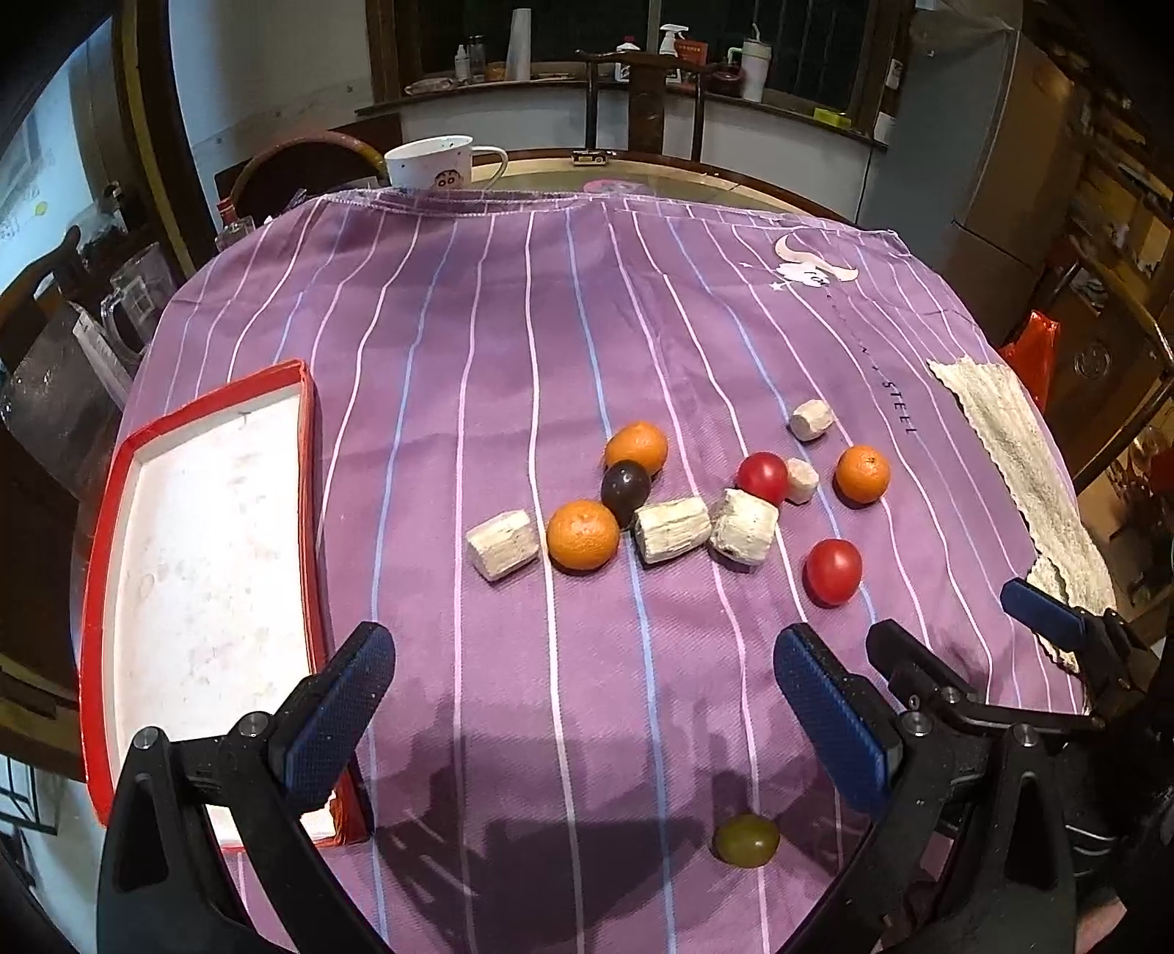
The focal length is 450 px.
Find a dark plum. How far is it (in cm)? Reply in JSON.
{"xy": [626, 489], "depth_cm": 21.4}
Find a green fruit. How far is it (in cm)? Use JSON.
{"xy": [748, 839], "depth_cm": 13.6}
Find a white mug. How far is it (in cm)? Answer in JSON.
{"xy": [439, 164], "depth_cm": 36.2}
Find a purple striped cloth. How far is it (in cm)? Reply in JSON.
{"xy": [513, 352], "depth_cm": 30.4}
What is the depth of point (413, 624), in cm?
19.9
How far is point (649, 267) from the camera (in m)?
0.379
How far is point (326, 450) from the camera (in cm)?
25.5
